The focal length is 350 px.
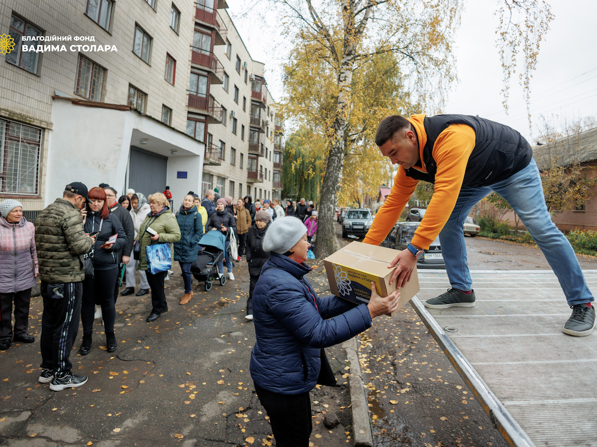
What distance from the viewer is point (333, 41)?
11963mm

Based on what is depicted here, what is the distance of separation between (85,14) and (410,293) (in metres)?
15.9

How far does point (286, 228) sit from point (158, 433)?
2.34 m

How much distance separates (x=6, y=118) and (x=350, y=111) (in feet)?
34.5

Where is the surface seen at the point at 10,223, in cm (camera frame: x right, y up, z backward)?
(-383, 0, -464)

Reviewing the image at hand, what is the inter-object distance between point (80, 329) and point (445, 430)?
5.37 metres

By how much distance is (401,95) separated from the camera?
15.2 meters

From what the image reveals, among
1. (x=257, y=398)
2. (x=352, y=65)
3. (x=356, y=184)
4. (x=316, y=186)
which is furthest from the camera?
(x=316, y=186)

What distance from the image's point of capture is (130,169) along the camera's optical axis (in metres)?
15.3

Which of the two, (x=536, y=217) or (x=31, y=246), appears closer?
(x=536, y=217)

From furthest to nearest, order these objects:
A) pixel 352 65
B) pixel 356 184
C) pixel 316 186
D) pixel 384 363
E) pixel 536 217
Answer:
pixel 316 186 → pixel 356 184 → pixel 352 65 → pixel 384 363 → pixel 536 217

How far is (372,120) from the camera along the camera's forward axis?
15263mm

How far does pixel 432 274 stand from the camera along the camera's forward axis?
4.43 m

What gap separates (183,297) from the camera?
7135 mm

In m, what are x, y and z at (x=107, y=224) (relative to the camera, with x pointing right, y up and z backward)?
(-2.70, -0.02, -4.93)

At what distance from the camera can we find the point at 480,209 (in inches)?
1154

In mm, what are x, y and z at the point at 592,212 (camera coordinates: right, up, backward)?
(17822, 702, -21524)

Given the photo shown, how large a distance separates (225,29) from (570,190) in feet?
85.4

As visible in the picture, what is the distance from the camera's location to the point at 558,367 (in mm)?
2087

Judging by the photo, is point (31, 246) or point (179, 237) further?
point (179, 237)

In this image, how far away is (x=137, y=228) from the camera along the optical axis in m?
7.38

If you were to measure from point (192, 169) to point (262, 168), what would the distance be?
2920 cm

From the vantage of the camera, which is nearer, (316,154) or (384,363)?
(384,363)
